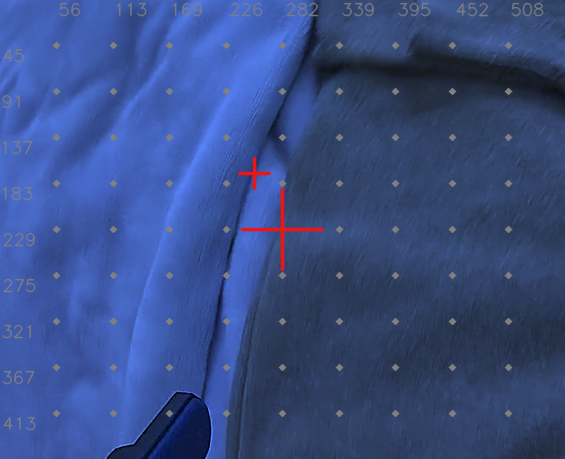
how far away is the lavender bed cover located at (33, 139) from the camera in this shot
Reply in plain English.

Looks like 28.5 cm.

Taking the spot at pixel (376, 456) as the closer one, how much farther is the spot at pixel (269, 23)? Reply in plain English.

Around 7.5 cm deeper.

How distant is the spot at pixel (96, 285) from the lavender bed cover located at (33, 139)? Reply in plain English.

Close to 11.8 cm.

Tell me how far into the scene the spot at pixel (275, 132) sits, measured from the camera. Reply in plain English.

Maybe 23.8 cm.

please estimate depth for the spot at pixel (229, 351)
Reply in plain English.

I'd say 21.3 cm.

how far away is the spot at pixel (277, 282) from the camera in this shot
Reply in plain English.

Approximately 20.8 cm.

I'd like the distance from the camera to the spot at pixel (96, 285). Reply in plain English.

Roughly 24.7 cm.

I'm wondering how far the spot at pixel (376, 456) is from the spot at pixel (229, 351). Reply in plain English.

Around 8.2 cm, point to point.

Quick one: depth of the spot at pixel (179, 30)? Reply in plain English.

It's about 26.8 cm away.

